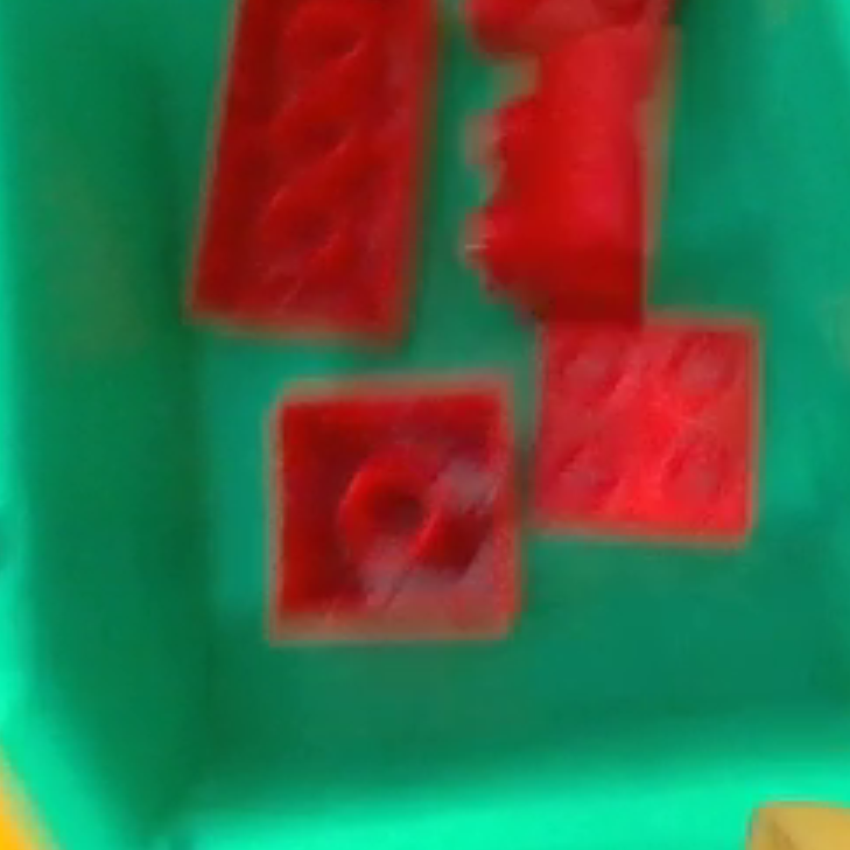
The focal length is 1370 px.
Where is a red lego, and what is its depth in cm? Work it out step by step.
Location: (337, 29)
Endpoints: (217, 121), (425, 145)
Span in pixels = sqrt((425 - 217)^2 + (145 - 121)^2) = 209 px
Real span ≈ 3.4 cm
Depth = focal length * real span / span in pixels = 1370 * 3.4 / 209 = 22.3 cm
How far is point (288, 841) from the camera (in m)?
0.176
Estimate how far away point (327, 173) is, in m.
0.214
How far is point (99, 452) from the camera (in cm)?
18.6
